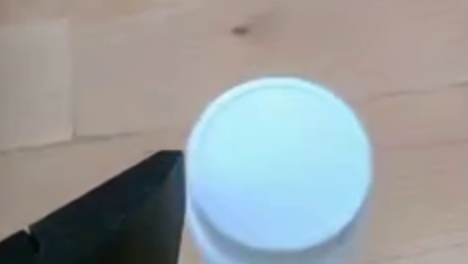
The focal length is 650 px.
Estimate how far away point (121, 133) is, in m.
0.20
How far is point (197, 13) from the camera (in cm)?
22.2
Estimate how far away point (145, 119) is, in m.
0.20
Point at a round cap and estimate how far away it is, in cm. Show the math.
Pixel: (277, 149)
Endpoints: (279, 79), (279, 251)
Span in pixels = 251 - 79 = 172 px
Physical span ≈ 3.3 cm
Distance = focal length × physical span / span in pixels = 650 × 3.3 / 172 = 12.5 cm
